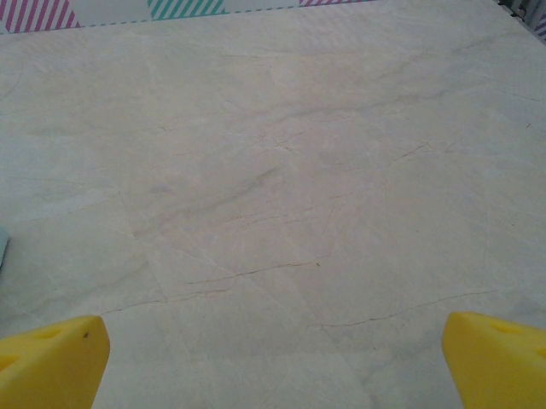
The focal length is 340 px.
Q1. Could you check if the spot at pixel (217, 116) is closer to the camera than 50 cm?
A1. yes

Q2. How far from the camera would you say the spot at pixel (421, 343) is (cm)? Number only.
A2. 14.6

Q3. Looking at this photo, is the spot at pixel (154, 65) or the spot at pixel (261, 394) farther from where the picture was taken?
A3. spot at pixel (154, 65)

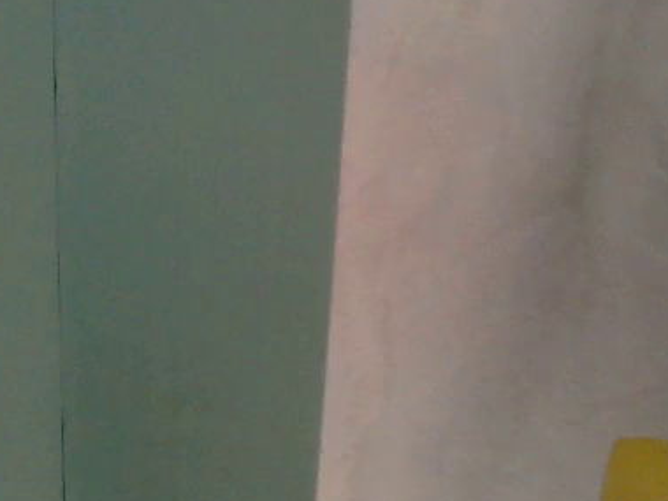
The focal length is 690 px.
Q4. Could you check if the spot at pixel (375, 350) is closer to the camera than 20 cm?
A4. no

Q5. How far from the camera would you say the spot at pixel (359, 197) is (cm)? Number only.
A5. 34.8

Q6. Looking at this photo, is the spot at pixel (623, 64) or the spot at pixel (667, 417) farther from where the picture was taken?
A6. spot at pixel (623, 64)

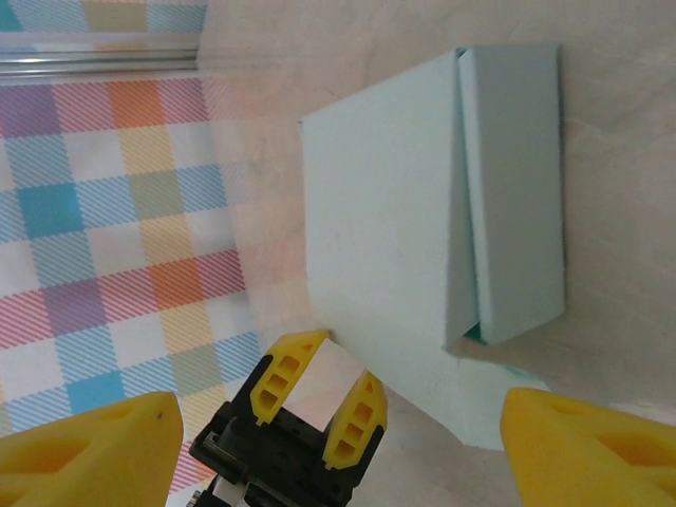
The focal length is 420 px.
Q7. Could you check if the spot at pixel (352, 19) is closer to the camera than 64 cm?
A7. yes

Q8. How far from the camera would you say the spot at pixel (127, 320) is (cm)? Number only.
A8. 76.9

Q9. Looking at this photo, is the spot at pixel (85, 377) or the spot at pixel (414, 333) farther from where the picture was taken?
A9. spot at pixel (85, 377)

